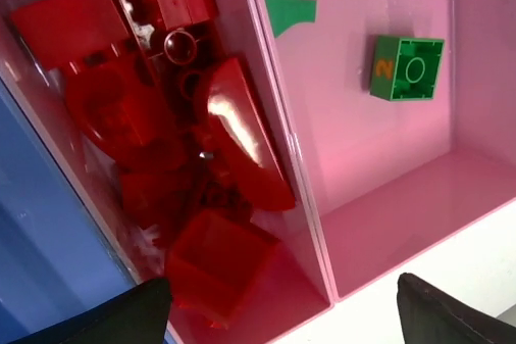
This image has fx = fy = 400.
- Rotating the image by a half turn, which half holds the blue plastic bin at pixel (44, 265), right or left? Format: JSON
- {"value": "right"}
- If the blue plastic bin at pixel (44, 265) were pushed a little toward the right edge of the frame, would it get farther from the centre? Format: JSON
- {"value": "no"}
